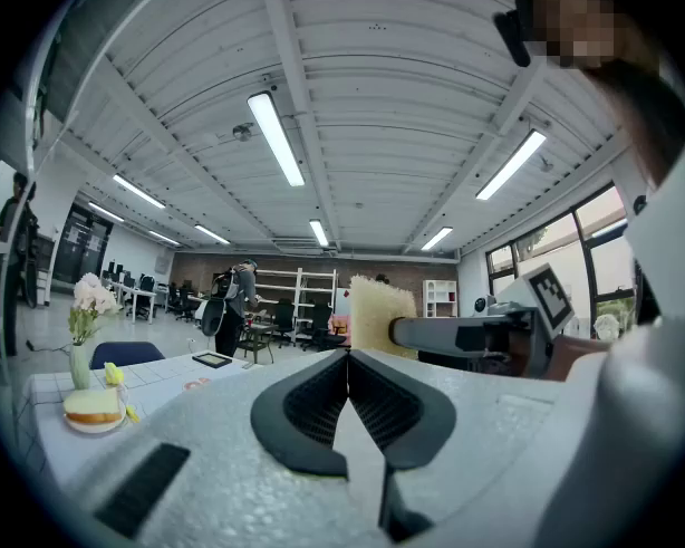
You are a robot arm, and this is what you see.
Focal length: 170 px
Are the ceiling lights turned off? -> No, the ceiling lights are on.
Need to know how much deeper the spot at (396, 167) is than the spot at (312, 136). (Unit: meters) Use a full sentence. -> The extra depth of the spot at (396, 167) over the spot at (312, 136) is 0.50m.
From the camera, how far is the spot at (286, 344)? (Unit: meters) Use a full sentence. -> From where the picture was taken, the spot at (286, 344) is about 3.77m away.
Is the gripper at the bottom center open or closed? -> The gripper's jaws look closed at the tip.
What's the distance from my viewpoint to the scrubber @ (378, 315)? (Unit: meters) Use a full sentence. -> Along the camera's viewing axis, the scrubber @ (378, 315) is 0.15m out.
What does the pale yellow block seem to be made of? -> Porous sponge or foam
